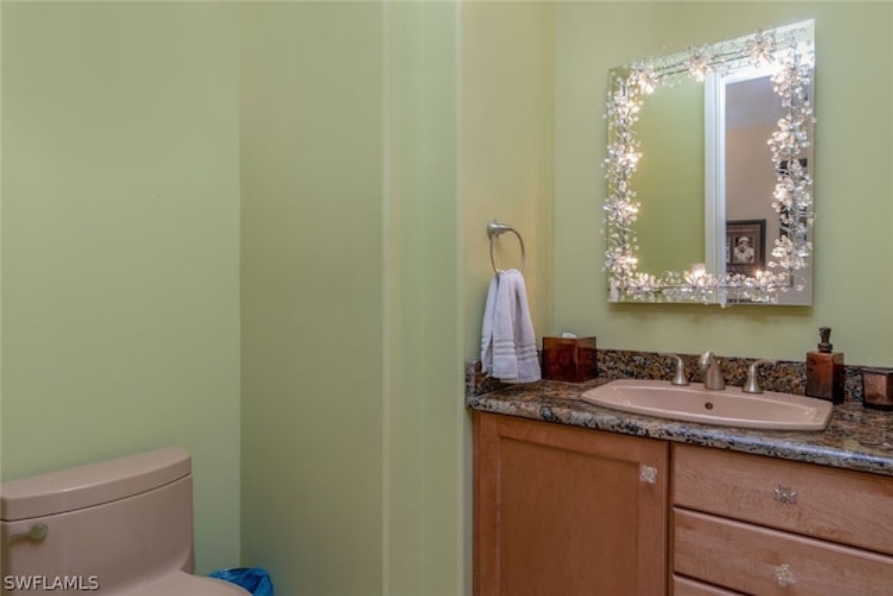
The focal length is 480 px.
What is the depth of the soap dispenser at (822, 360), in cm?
130.6
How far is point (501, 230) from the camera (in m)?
1.47
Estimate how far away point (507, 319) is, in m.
1.39
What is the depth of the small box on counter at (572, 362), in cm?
163.7
